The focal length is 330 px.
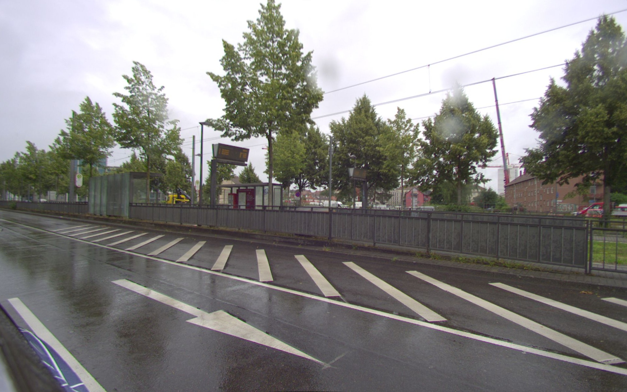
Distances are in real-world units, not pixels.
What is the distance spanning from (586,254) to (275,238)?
7739 millimetres

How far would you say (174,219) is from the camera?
50.0 feet

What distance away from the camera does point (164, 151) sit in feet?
60.8

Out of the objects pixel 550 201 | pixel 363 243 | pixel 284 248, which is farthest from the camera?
pixel 550 201

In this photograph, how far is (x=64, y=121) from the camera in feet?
77.2

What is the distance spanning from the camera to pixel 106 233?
611 inches

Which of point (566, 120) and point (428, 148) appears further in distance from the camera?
point (428, 148)

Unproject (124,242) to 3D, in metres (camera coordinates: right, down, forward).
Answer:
(-6.86, 1.71, 12.15)

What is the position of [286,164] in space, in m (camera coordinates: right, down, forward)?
(-1.79, -2.38, 26.47)

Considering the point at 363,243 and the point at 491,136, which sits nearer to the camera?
the point at 363,243

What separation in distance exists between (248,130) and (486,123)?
23748 mm

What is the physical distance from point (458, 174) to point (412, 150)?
42.4 ft

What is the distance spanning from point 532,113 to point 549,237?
2512 centimetres

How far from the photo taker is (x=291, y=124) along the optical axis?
11463 mm

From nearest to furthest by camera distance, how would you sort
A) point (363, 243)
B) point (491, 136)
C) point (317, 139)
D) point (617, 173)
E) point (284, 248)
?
1. point (363, 243)
2. point (284, 248)
3. point (617, 173)
4. point (491, 136)
5. point (317, 139)

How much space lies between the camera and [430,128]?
29223 millimetres

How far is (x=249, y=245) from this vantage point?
1058 centimetres

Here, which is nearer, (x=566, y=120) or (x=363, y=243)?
(x=363, y=243)

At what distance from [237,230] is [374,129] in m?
24.0

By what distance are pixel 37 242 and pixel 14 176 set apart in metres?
42.2

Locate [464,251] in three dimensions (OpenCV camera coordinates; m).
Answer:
(3.37, 1.20, 7.04)

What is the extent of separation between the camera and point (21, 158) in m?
44.5

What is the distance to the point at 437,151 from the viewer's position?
2911 centimetres
